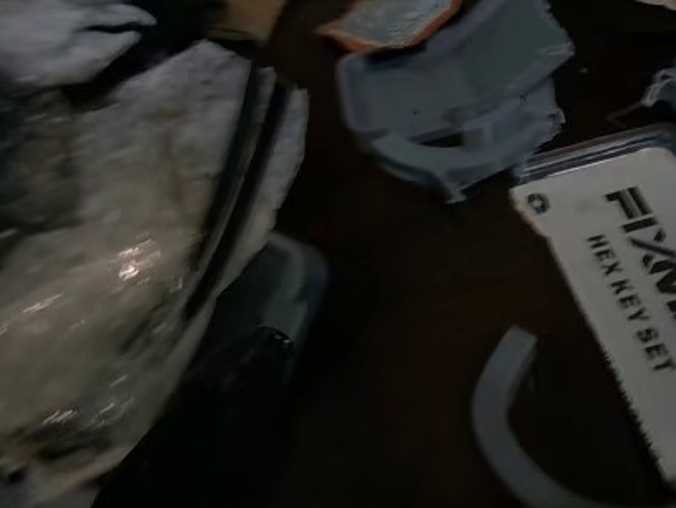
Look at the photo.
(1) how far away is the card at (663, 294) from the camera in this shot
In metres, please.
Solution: around 0.166 m
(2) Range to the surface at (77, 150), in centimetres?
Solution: around 17.1 cm
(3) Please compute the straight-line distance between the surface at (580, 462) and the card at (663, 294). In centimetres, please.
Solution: around 5.1 cm
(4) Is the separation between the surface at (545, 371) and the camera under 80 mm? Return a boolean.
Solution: false
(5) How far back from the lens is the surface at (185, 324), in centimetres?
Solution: around 16.0 cm
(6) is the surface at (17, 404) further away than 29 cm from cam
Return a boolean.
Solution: false
